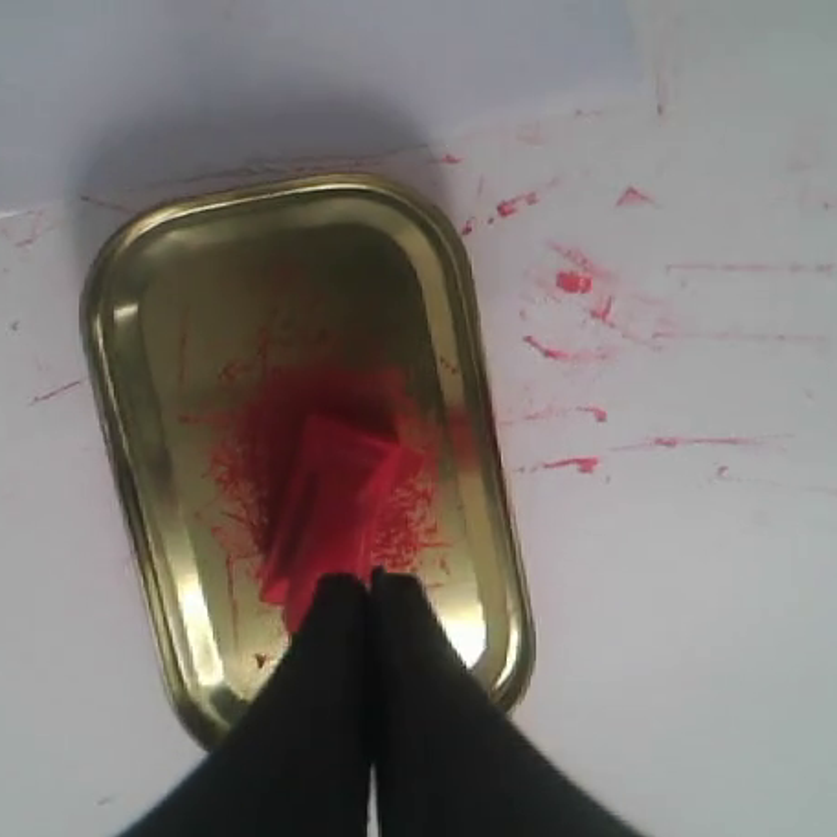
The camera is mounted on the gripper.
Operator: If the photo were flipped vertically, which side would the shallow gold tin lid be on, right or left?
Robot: left
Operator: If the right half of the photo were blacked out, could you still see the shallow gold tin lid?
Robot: yes
